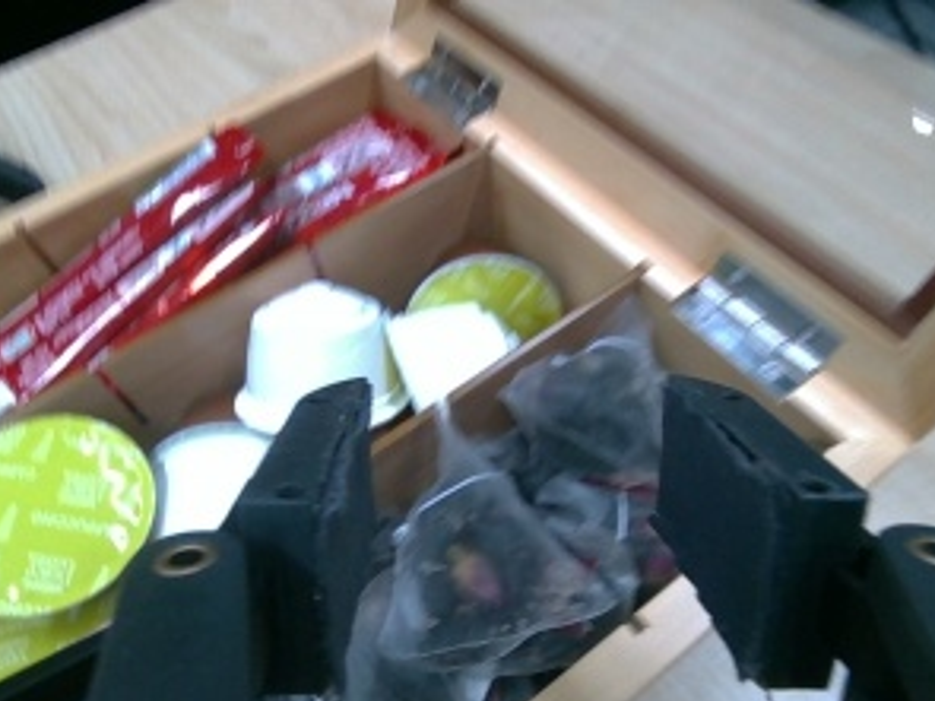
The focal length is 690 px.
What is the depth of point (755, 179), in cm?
31.1
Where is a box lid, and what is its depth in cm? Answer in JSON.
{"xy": [882, 214], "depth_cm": 29.6}
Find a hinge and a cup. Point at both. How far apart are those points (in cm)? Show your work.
Hinge: at (755, 325), depth ≈ 18.1 cm
Cup: at (318, 328), depth ≈ 18.9 cm
Offset in the image plane ≈ 11.7 cm
Depth offset = 18.9 − 18.1 = 0.8 cm
Straight-line distance = √(offset in the image plane² + depth offset²) = √(11.7² + 0.8²) = 11.7 cm
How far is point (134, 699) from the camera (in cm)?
5.1
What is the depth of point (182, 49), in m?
0.395
